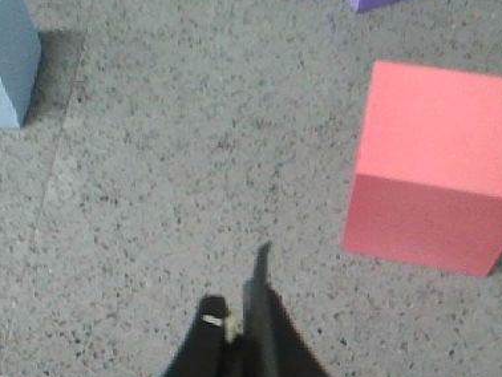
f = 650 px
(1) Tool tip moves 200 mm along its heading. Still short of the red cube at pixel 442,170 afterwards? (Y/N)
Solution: N
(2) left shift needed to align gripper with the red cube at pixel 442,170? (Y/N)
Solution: N
